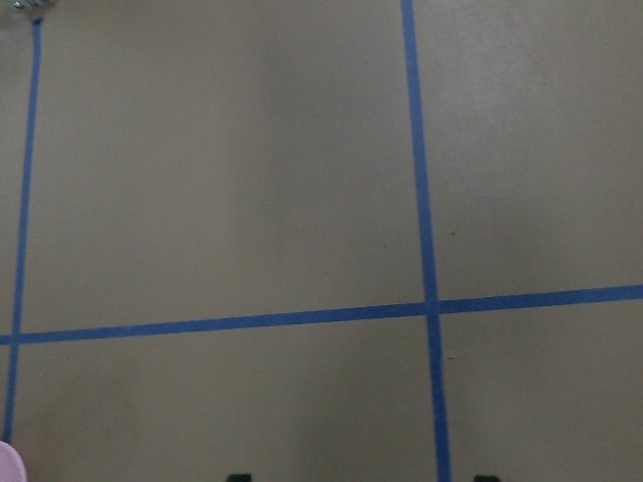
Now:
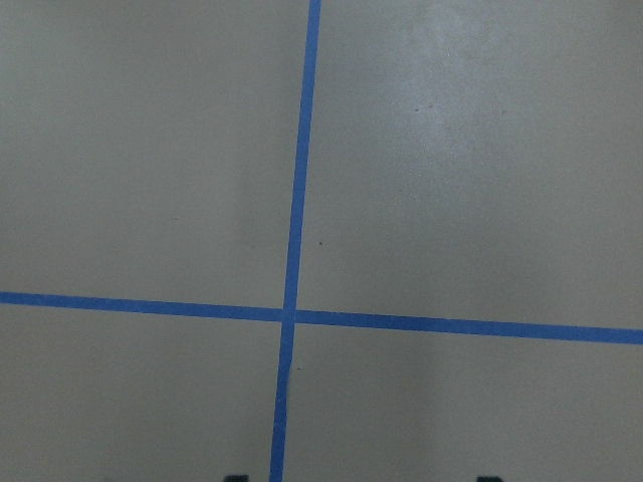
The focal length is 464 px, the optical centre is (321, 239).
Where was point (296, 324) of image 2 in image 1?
[441, 315]
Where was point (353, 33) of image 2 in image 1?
[450, 28]
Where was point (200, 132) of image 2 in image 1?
[314, 143]
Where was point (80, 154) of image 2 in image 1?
[201, 180]
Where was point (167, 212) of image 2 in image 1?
[293, 223]
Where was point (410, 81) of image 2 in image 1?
[517, 65]
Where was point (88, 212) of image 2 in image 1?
[217, 234]
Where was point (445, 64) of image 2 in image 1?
[550, 43]
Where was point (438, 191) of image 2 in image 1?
[565, 166]
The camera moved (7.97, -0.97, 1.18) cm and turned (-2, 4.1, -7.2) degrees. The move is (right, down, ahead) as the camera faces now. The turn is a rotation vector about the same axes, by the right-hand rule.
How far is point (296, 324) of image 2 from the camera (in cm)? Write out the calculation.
In image 1: (441, 315)
Lens distortion: small
Without the rotation = (441, 315) rotated by (2, -4.1, 7.2) degrees = (397, 310)
Shift in x = 397 − 296 = 101 px
Pixels from centre = 397 − 321 = 76 px
Depth = (focal length × move right − pixels from centre × move ahead) / shift = (464 × 7.97 − 76 × 1.18) / 101 = (3698.08 − 89.68) / 101 = 3608.4 / 101 = 35.7 cm
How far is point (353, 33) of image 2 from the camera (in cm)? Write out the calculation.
In image 1: (450, 28)
Lens distortion: small
Without the rotation = (450, 28) rotated by (2, -4.1, 7.2) degrees = (443, 28)
Shift in x = 443 − 353 = 90 px
Pixels from centre = 443 − 321 = 122 px
Depth = (focal length × move right − pixels from centre × move ahead) / shift = (464 × 7.97 − 122 × 1.18) / 90 = (3698.08 − 143.96) / 90 = 3554.12 / 90 = 39.5 cm
